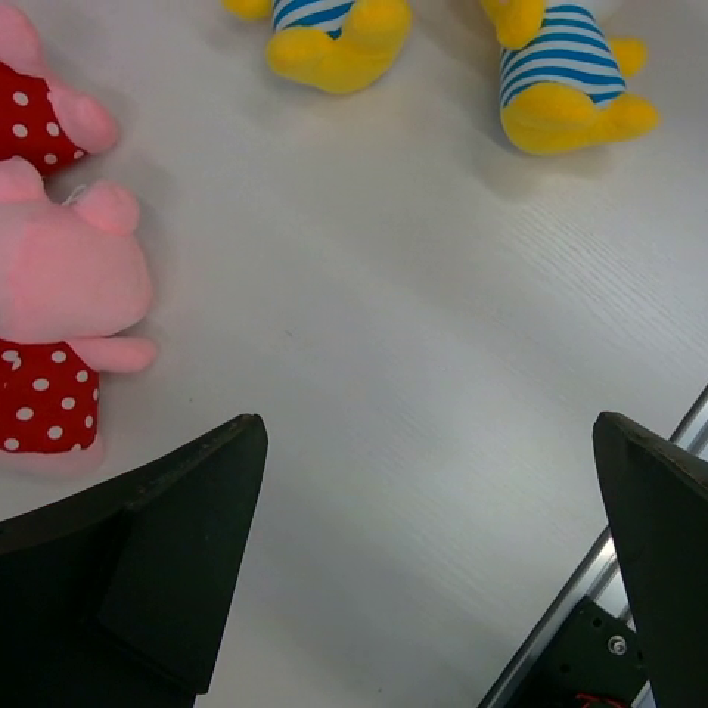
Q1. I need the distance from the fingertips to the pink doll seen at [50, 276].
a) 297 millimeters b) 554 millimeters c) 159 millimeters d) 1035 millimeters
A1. a

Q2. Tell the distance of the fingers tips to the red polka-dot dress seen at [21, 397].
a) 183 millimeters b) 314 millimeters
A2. b

